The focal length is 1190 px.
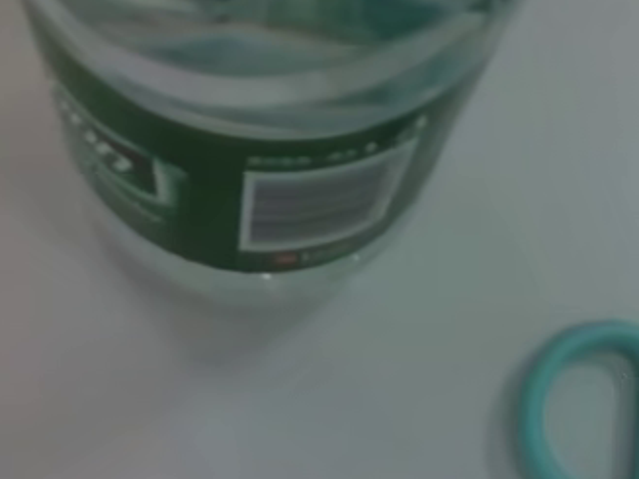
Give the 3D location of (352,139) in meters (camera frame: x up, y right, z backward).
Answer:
(0.011, 0.004, -0.133)

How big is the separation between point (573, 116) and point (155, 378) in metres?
0.091

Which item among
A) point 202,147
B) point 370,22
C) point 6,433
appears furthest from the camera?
point 6,433

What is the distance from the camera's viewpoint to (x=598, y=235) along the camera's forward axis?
216 millimetres

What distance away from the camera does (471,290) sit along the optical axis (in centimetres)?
21.1

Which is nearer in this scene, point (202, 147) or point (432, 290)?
point (202, 147)

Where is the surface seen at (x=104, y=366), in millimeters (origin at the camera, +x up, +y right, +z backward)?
(-21, -36, -202)

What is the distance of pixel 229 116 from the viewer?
0.125 m

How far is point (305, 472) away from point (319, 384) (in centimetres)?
1.5

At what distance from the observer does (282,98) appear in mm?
122

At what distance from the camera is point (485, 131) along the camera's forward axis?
220 millimetres

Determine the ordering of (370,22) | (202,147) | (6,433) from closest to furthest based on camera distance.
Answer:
1. (370,22)
2. (202,147)
3. (6,433)

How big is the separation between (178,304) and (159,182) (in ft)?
0.194

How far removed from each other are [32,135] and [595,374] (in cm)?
10.7

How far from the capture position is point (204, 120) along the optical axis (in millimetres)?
127

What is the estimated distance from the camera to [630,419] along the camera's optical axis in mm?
206

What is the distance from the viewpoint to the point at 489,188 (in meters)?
0.217

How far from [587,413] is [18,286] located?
0.100 metres

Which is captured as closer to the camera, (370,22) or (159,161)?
(370,22)

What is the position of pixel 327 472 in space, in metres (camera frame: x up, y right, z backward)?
(-0.039, 0.001, -0.199)

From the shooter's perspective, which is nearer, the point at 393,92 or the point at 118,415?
the point at 393,92

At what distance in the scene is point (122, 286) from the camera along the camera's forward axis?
0.206m
